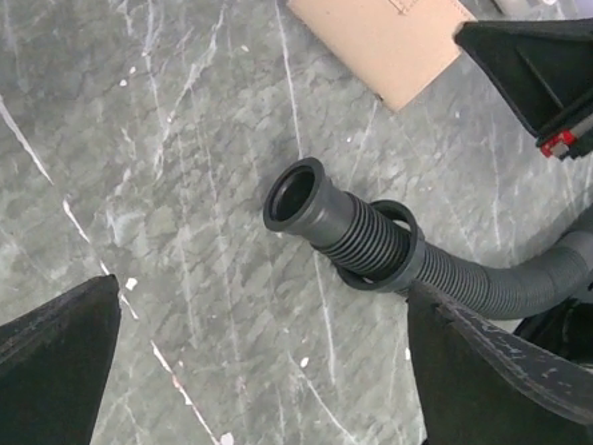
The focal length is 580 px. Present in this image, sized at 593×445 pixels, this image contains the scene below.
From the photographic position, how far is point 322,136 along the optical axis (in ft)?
1.431

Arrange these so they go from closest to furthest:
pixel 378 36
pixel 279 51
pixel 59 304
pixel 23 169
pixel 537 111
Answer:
pixel 59 304, pixel 23 169, pixel 537 111, pixel 378 36, pixel 279 51

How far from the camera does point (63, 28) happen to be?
329 mm

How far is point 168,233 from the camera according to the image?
362 mm

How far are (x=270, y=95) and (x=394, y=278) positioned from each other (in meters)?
0.155

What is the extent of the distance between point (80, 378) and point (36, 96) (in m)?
0.247

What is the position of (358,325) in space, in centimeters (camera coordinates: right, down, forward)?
(4.8, 8.0, 44.9)

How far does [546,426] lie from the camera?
0.070 m

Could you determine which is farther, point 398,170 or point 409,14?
point 398,170

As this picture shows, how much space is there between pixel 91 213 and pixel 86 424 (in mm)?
229

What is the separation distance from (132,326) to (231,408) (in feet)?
0.295

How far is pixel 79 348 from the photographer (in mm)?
118

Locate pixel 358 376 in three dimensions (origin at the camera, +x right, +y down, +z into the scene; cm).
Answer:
(4.8, 11.9, 44.7)

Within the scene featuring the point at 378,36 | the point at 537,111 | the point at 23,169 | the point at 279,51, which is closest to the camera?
the point at 23,169

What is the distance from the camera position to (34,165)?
0.317m

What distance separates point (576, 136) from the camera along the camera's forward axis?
33.2cm

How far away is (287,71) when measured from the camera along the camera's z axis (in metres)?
0.420

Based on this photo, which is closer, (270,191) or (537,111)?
(537,111)

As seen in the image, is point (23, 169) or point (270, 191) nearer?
point (23, 169)

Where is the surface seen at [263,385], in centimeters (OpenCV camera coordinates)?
(-2.3, 11.2, 39.8)

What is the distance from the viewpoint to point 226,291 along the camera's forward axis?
38.3 cm

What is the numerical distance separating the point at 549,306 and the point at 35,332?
0.519 m

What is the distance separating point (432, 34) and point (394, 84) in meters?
0.040
